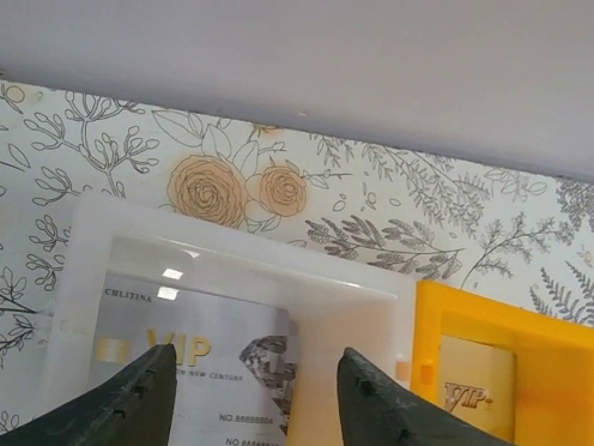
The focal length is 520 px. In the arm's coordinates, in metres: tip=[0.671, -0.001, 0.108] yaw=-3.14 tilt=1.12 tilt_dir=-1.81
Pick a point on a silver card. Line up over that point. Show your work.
Silver card: pixel (218, 348)
Where the gripper would land: (167, 369)
Offset right in the picture ≈ 0.014 m
Offset up in the picture ≈ 0.008 m
Picture right, in the arm's axes = (cos(yaw), sin(yaw)) = (cos(-3.14), sin(-3.14)) = (-1.000, -0.002)
Picture up, in the arm's axes = (-sin(yaw), cos(yaw)) = (0.002, -1.000)
Move = offset right × picture right + offset up × picture up = 0.014 × (-1.000, -0.002) + 0.008 × (0.002, -1.000) = (-0.014, -0.008) m
New position = tip + move = (0.671, -0.001) + (-0.014, -0.008) = (0.657, -0.009) m
Length of the move = √((-0.014)² + (-0.008)²) = 0.016 m
Lined up before moving (within 0.02 m)? 0.016 < 0.02, so yes
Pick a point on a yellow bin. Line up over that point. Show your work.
Yellow bin: pixel (567, 384)
Where the gripper would land: (167, 369)
Offset right in the picture ≈ 0.173 m
Offset up in the picture ≈ -0.005 m
Picture right, in the arm's axes = (cos(yaw), sin(yaw)) = (cos(-3.14), sin(-3.14)) = (-1.000, -0.002)
Picture up, in the arm's axes = (-sin(yaw), cos(yaw)) = (0.002, -1.000)
Move = offset right × picture right + offset up × picture up = 0.173 × (-1.000, -0.002) + (-0.005) × (0.002, -1.000) = (-0.173, 0.005) m
New position = tip + move = (0.671, -0.001) + (-0.173, 0.005) = (0.498, 0.004) m
Length of the move = √((-0.173)² + 0.005²) = 0.173 m
Lined up before moving (within 0.02 m)? 0.173 ≥ 0.02, so no
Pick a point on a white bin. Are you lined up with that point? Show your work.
White bin: pixel (109, 228)
Where the gripper would land: (167, 369)
Offset right in the picture ≈ -0.043 m
Offset up in the picture ≈ 0.034 m
Picture right, in the arm's axes = (cos(yaw), sin(yaw)) = (cos(-3.14), sin(-3.14)) = (-1.000, -0.002)
Picture up, in the arm's axes = (-sin(yaw), cos(yaw)) = (0.002, -1.000)
Move = offset right × picture right + offset up × picture up = -0.043 × (-1.000, -0.002) + 0.034 × (0.002, -1.000) = (0.043, -0.034) m
New position = tip + move = (0.671, -0.001) + (0.043, -0.034) = (0.714, -0.035) m
Length of the move = √(0.043² + (-0.034)²) = 0.055 m
Lined up (within 0.02 m)? 0.055 ≥ 0.02, so no
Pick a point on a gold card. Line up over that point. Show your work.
Gold card: pixel (478, 384)
Where the gripper would land: (167, 369)
Offset right in the picture ≈ 0.141 m
Offset up in the picture ≈ -0.005 m
Picture right, in the arm's axes = (cos(yaw), sin(yaw)) = (cos(-3.14), sin(-3.14)) = (-1.000, -0.002)
Picture up, in the arm's axes = (-sin(yaw), cos(yaw)) = (0.002, -1.000)
Move = offset right × picture right + offset up × picture up = 0.141 × (-1.000, -0.002) + (-0.005) × (0.002, -1.000) = (-0.141, 0.005) m
New position = tip + move = (0.671, -0.001) + (-0.141, 0.005) = (0.530, 0.004) m
Length of the move = √((-0.141)² + 0.005²) = 0.141 m
Lined up before moving (within 0.02 m)? 0.141 ≥ 0.02, so no
